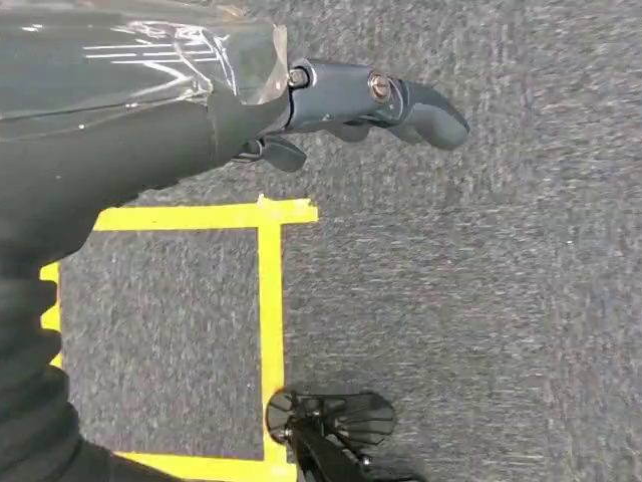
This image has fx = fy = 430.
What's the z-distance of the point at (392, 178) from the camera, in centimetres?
Around 43.1 centimetres.
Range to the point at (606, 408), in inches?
Around 14.2 inches.
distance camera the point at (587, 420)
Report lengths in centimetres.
Around 36.3 centimetres.
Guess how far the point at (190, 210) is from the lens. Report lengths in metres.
Around 0.484 metres.
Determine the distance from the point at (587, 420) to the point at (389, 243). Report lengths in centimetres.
Around 24.4 centimetres.
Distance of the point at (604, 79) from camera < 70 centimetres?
Yep.
